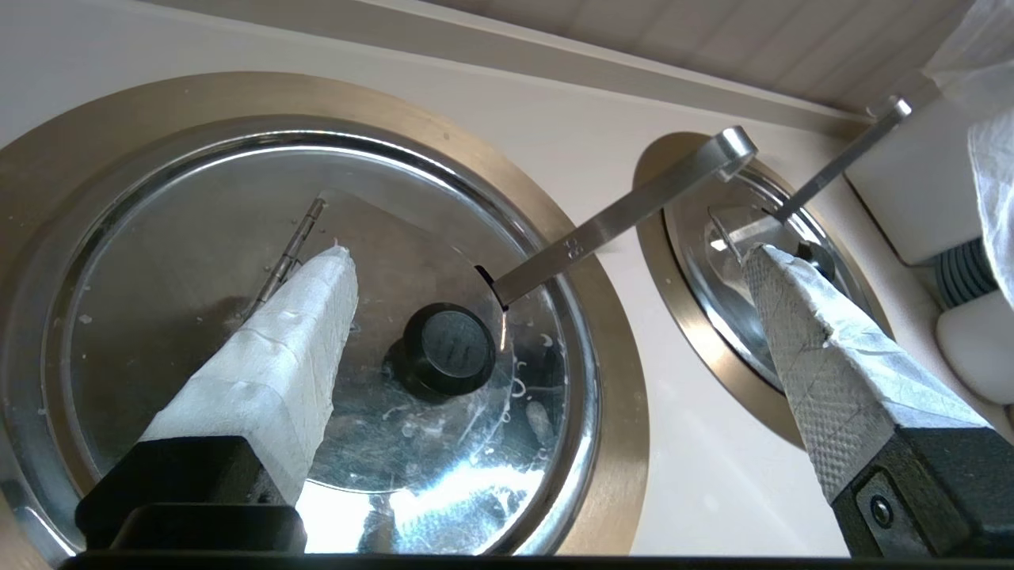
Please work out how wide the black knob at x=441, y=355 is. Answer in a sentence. The real width of the black knob at x=441, y=355 is roughly 4.3 centimeters.
